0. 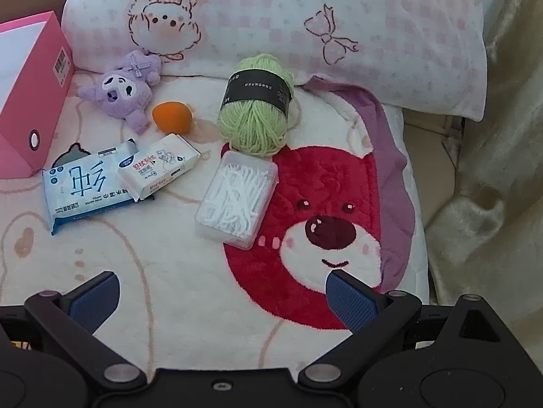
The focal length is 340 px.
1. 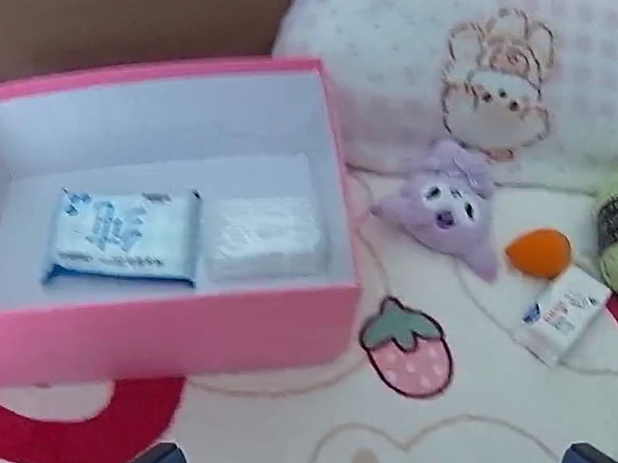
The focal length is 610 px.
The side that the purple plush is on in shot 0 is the left.
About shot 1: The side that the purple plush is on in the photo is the right.
